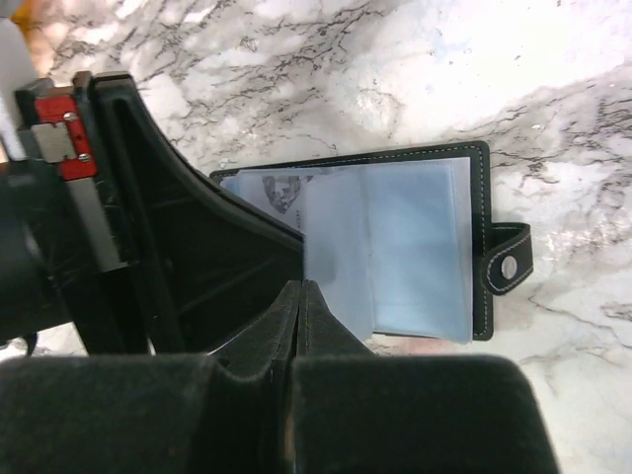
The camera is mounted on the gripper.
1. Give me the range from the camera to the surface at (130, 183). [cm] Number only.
11.0
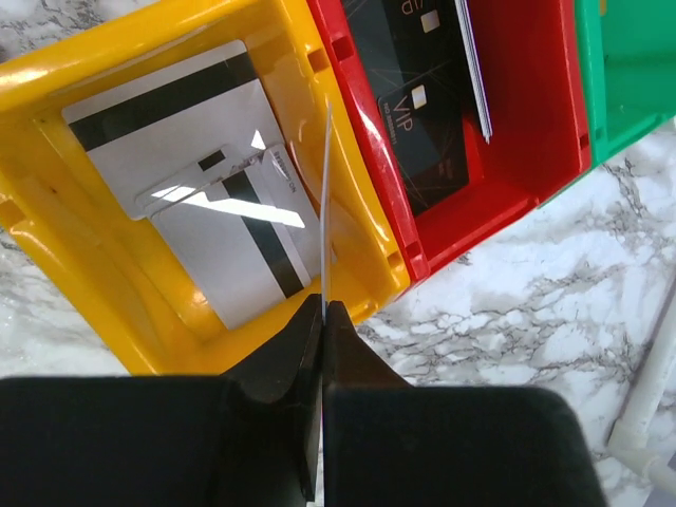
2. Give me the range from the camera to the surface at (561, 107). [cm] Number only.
20.7
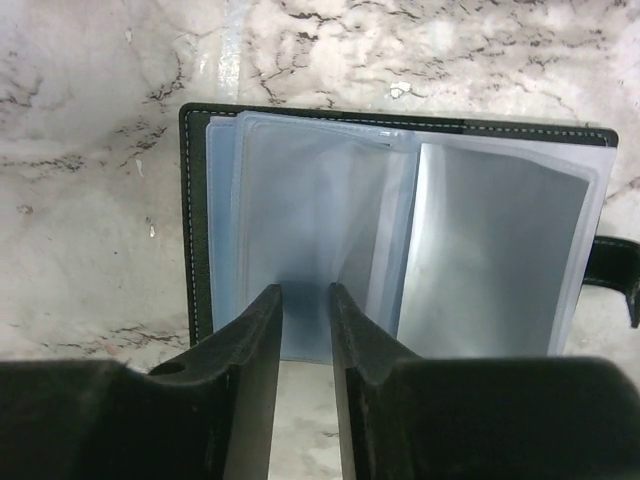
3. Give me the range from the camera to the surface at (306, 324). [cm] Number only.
15.9
